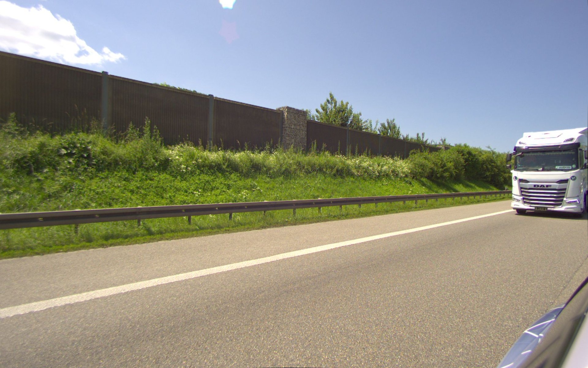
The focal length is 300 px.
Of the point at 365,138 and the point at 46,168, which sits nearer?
the point at 46,168

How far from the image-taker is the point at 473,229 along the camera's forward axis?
9143mm

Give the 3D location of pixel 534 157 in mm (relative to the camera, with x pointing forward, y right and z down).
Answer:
(14847, 11951, -1071)

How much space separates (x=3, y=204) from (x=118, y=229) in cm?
393

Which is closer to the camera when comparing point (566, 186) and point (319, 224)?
point (319, 224)

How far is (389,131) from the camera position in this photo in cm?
3560

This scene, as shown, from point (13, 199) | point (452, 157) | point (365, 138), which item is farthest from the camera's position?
point (452, 157)

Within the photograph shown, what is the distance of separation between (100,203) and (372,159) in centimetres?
1866

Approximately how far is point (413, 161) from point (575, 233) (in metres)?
16.9

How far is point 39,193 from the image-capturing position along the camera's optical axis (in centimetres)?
922

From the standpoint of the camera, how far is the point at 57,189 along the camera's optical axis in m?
9.49

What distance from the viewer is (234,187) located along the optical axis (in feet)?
43.7

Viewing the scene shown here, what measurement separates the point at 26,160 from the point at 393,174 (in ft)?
70.6

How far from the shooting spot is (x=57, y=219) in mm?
6478

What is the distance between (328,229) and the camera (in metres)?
9.03

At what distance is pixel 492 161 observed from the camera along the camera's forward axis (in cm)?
3719

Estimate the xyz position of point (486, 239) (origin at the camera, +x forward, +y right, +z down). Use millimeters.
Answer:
(7710, 4976, 1427)

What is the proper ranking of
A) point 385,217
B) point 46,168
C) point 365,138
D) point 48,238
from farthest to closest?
point 365,138 → point 385,217 → point 46,168 → point 48,238

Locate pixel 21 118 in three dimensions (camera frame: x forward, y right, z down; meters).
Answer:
(11.31, -10.00, -2.23)

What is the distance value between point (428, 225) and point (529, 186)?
744cm

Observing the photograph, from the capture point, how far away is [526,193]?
1394cm

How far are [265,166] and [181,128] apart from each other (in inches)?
181

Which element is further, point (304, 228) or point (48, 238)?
point (304, 228)
